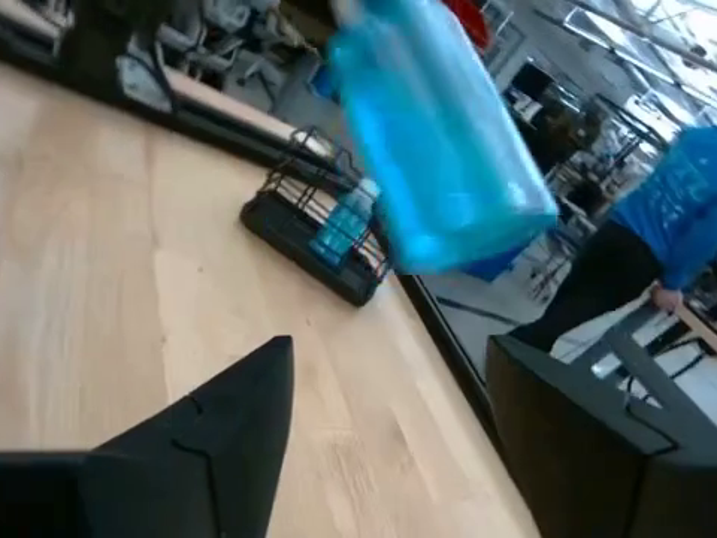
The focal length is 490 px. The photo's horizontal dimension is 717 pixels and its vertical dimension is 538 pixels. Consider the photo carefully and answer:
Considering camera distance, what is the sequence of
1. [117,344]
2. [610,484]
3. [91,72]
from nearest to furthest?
[610,484] < [117,344] < [91,72]

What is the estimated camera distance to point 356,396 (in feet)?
1.26

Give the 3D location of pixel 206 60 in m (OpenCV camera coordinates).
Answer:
(-0.662, -0.908, 2.062)

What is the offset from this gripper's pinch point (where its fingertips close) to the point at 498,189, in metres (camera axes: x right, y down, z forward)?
(0.026, -0.038, 0.004)

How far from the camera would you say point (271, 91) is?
133.02 inches

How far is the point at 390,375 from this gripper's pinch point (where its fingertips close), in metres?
0.33

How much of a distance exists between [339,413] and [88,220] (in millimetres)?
236

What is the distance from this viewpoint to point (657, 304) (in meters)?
2.25

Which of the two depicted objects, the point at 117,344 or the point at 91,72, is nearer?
the point at 117,344

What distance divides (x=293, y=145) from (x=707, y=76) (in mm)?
5763

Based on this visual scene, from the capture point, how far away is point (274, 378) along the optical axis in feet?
0.27

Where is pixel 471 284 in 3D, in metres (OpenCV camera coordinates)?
(0.788, 0.111, 3.396)

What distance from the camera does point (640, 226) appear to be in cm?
193.7

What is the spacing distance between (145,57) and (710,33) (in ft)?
19.83

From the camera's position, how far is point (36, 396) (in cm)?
23.5

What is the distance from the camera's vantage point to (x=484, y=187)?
115 millimetres

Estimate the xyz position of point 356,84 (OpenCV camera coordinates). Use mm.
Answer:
(-1, -51, 134)

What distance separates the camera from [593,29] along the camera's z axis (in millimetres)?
5139

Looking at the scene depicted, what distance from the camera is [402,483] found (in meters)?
0.34

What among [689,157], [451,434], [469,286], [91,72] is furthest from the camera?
[469,286]

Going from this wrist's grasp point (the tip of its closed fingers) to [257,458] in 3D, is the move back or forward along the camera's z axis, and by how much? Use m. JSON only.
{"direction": "back", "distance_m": 0.034}

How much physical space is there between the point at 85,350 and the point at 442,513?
0.27 metres

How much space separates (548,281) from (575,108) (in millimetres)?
1962

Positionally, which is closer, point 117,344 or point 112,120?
point 117,344

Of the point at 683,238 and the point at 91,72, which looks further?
the point at 683,238

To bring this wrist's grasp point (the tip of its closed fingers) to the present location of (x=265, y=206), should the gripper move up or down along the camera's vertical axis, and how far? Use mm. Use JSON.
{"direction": "up", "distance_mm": 83}

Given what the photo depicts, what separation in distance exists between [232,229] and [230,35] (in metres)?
1.89
